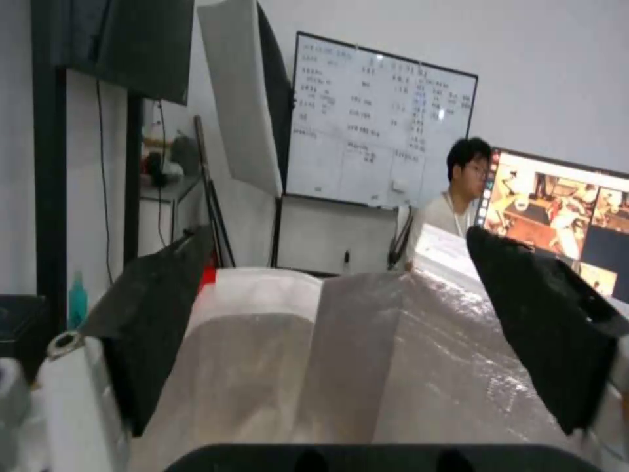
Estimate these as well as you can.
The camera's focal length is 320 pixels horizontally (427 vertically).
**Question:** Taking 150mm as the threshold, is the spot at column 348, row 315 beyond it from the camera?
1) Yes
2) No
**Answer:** 1

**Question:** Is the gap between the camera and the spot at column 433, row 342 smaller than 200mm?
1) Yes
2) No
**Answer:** 2

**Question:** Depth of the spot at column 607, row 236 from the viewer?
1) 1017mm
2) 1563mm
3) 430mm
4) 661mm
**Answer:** 1

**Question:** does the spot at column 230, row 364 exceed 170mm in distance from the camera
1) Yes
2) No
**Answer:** 1

